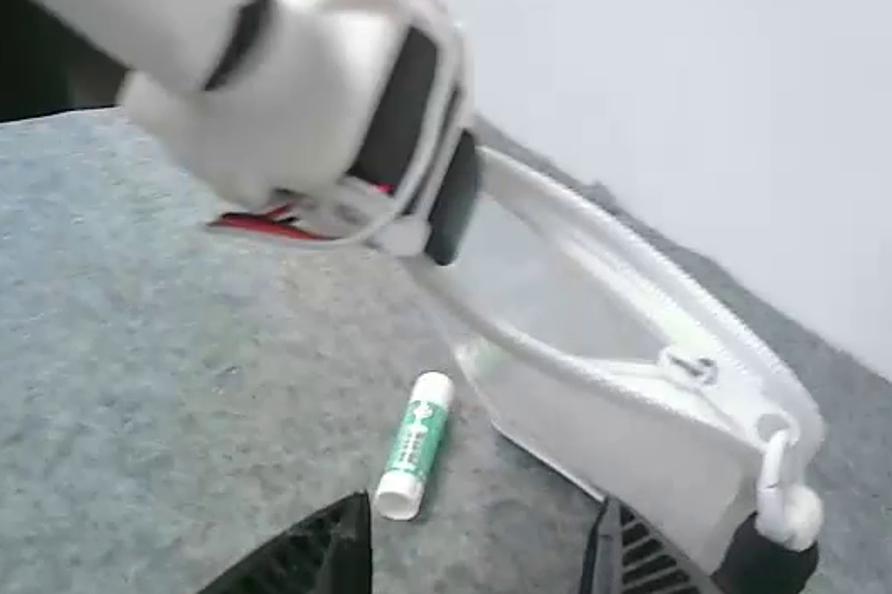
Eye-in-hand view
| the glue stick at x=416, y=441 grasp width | 0.022 m. |
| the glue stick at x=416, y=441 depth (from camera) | 0.365 m. |
